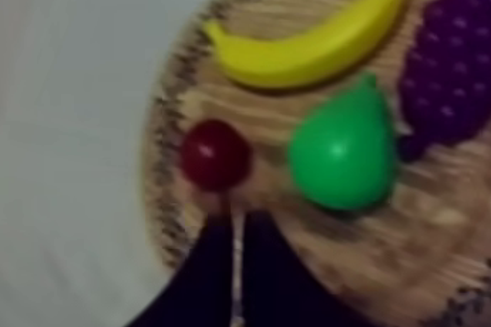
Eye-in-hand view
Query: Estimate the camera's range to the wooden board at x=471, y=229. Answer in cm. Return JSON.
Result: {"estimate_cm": 32.7}
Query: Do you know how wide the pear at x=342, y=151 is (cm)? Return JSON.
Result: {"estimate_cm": 7.2}
